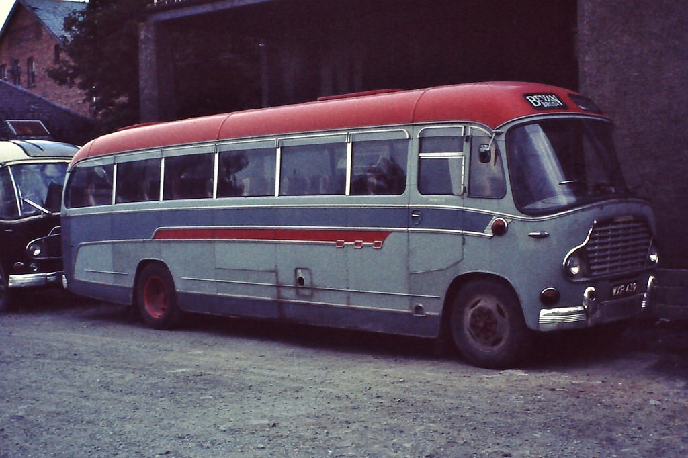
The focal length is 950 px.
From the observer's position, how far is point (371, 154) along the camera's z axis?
9766 mm

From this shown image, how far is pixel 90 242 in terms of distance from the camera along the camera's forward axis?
13586 millimetres

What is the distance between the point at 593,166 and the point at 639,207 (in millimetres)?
651

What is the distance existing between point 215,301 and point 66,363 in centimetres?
245

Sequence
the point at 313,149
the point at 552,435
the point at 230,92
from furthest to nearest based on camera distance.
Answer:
the point at 230,92
the point at 313,149
the point at 552,435

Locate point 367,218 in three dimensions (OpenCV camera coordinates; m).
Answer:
(0.24, -0.11, 9.71)

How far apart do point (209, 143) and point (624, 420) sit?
675 cm

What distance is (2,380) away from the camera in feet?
28.5

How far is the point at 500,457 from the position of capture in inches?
224

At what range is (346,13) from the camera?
848 inches

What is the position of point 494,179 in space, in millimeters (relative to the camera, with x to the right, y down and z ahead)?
(1372, -451, 8641)

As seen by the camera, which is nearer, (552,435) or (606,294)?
(552,435)

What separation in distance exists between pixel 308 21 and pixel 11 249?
33.3 feet

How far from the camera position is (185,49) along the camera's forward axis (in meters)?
29.0

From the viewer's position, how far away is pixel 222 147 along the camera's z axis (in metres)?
11.5

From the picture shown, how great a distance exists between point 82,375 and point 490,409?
398 cm

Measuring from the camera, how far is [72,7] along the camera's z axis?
176 feet

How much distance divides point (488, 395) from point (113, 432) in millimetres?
2886

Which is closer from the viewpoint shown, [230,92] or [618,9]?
[618,9]

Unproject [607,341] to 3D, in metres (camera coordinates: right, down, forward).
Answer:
(2.75, 1.18, 9.88)

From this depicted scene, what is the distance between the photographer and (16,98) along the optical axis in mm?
31641

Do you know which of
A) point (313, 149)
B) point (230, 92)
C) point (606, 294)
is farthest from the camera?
point (230, 92)

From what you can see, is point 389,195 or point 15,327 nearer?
point 389,195
